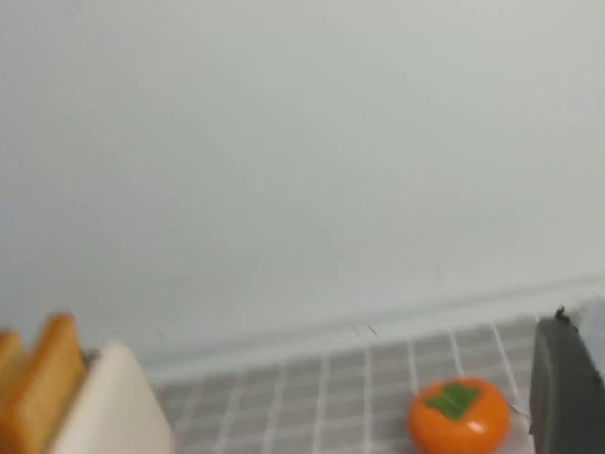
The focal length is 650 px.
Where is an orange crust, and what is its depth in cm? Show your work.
Position in the image: (29, 415)
Edges: (21, 376), (70, 404)
Apparent size = √((70 - 21)² + (404 - 376)²) = 56 px
Real size ≈ 3.8 cm
Distance = focal length · real size / apparent size = 650 · 3.8 / 56 = 44.1 cm
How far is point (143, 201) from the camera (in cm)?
67.6
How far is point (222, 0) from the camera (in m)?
0.58
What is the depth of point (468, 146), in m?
0.67
